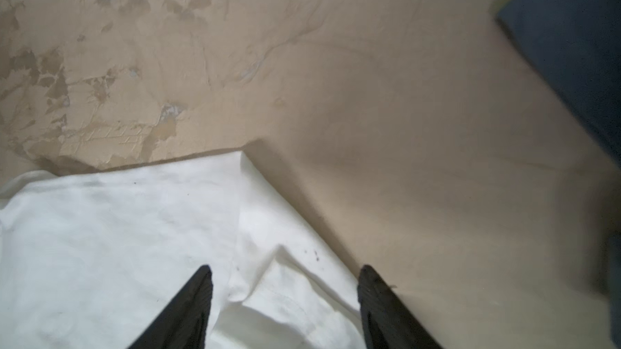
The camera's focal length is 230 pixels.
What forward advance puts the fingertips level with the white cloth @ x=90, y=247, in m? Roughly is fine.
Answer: That'd be 0.08 m.
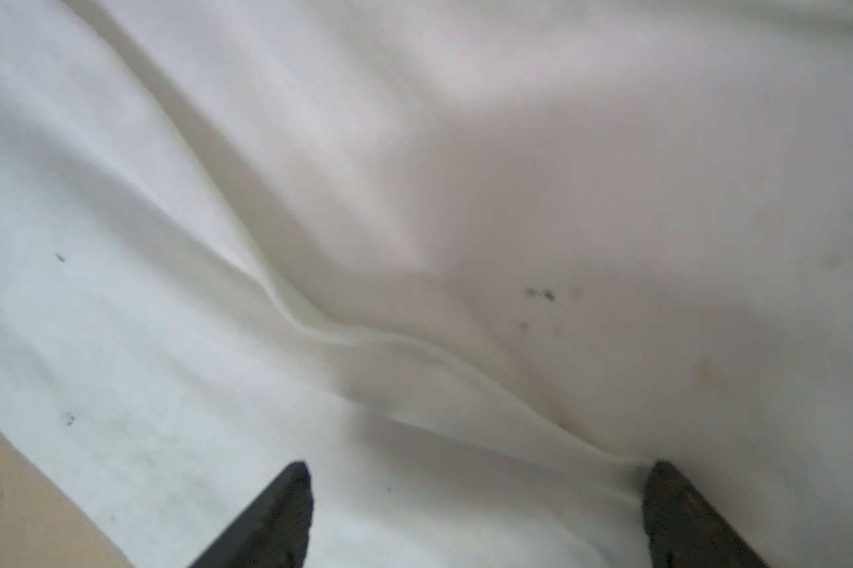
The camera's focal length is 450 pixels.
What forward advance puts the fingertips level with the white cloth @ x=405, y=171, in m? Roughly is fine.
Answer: That'd be 0.04 m.
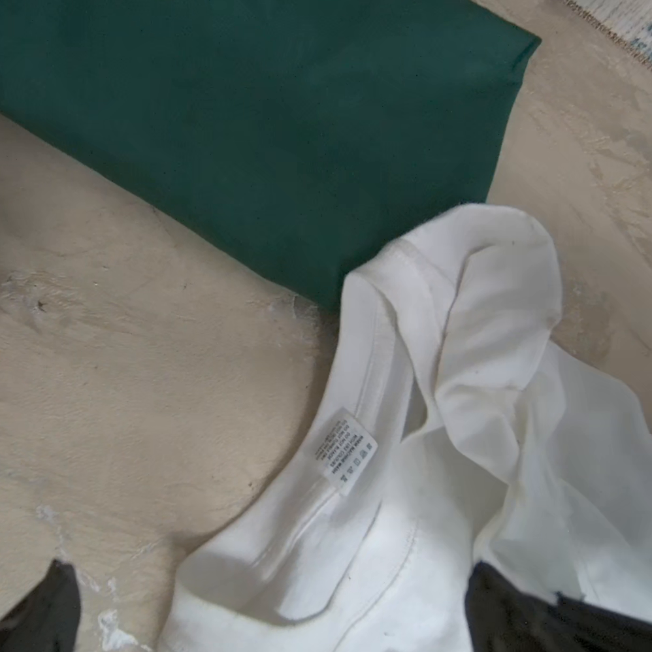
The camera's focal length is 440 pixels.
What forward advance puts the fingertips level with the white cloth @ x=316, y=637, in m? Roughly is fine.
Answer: That'd be 0.05 m.
